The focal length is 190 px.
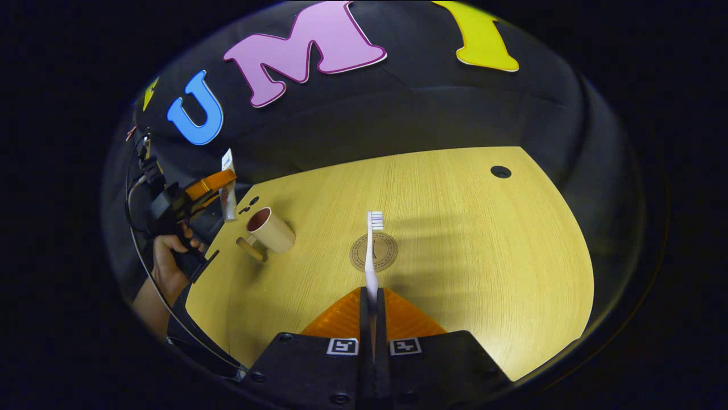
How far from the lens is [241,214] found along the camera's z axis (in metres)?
0.619

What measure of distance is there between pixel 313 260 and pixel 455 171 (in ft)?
1.349

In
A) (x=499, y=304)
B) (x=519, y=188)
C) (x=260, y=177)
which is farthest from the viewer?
(x=260, y=177)

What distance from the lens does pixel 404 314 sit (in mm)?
93

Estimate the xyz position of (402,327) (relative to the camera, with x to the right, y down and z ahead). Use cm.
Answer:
(2.1, 7.2, 7.8)

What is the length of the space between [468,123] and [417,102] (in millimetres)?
161

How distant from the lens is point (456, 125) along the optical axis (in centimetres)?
40.2

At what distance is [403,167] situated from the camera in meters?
0.495

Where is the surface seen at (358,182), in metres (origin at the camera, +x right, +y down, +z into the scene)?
(-0.019, -0.090, 0.505)

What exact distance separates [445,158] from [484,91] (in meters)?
0.258

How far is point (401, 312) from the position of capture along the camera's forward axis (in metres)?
0.096

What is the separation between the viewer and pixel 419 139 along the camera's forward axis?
46.9cm

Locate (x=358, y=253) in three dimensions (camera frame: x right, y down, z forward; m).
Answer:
(-0.013, 0.091, 0.334)

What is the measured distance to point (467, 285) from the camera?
0.744ft

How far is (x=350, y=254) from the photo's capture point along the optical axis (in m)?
0.339

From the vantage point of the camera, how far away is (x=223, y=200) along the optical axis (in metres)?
0.301

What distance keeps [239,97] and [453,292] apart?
27.23 inches

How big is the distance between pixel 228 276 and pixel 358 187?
1.610 ft

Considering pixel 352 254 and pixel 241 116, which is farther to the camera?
pixel 241 116

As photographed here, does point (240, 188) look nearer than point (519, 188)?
No

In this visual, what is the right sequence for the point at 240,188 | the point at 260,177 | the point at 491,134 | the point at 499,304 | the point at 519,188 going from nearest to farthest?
1. the point at 499,304
2. the point at 519,188
3. the point at 491,134
4. the point at 260,177
5. the point at 240,188

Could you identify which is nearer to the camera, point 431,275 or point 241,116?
point 431,275

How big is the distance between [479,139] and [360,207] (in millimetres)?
422
